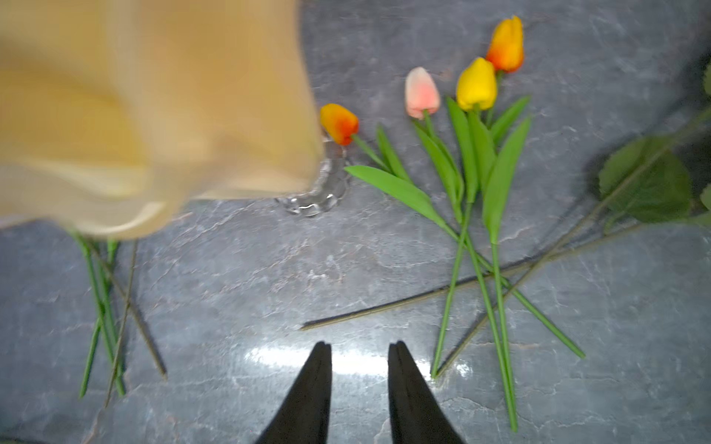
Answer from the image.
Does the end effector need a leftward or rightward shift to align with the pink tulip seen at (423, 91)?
right

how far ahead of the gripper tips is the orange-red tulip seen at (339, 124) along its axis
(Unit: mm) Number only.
202

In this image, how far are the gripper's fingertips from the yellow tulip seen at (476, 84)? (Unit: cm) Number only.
24.6

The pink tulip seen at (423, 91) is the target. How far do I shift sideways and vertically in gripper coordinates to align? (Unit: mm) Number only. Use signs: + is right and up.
[63, 80]

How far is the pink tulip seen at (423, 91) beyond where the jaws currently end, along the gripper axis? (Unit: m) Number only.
0.210

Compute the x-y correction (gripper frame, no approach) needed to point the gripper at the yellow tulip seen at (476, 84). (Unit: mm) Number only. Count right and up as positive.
[111, 86]

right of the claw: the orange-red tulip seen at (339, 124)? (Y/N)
N

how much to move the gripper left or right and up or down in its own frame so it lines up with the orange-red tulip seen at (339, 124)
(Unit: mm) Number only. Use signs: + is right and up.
[-20, 52]

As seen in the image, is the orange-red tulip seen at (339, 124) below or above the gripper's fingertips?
above

